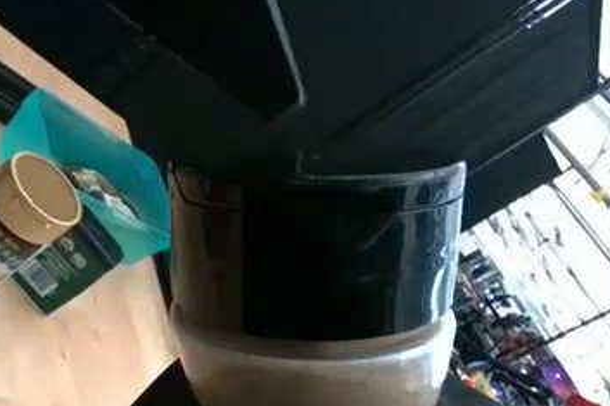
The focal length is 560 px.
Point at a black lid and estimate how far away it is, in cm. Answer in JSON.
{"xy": [315, 253], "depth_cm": 7.0}
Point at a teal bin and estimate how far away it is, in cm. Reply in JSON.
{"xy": [146, 234], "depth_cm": 57.7}
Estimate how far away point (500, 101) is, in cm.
156.1
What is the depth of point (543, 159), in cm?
247.3
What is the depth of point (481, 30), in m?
1.395
